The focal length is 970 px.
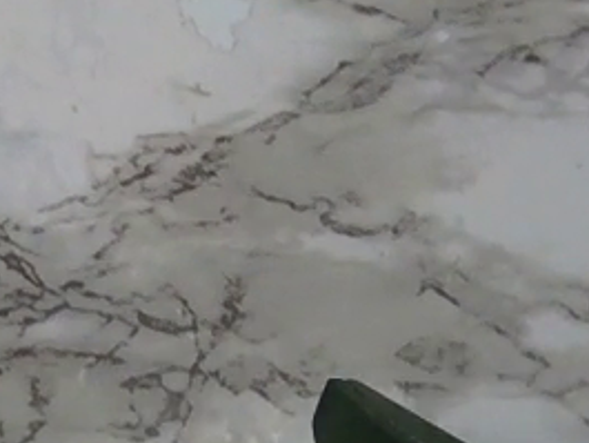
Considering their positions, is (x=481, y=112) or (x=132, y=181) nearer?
(x=132, y=181)

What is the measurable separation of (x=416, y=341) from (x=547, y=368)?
25mm

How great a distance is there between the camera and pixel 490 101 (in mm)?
217

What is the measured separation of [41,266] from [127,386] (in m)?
0.03

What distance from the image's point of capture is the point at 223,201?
197mm

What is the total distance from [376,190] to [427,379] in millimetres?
39

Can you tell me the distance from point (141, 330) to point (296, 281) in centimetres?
3.2

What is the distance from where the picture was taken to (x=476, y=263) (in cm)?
20.3

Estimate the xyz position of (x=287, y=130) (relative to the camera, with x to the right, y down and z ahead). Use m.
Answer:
(-0.002, -0.019, 0.205)

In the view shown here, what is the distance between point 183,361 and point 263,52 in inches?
2.75

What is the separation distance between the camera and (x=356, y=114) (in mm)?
210

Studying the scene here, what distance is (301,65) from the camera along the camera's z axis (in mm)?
212

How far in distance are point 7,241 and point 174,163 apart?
3.8cm

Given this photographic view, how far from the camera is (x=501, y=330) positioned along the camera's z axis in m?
0.20

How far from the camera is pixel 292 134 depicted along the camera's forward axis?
20.5 centimetres

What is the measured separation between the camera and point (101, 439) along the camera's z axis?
174 millimetres

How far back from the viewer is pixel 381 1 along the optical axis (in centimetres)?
22.2

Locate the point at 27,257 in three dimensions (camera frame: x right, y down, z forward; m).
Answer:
(-0.052, 0.007, 0.184)

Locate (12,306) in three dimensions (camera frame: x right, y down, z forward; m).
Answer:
(-0.054, 0.016, 0.180)
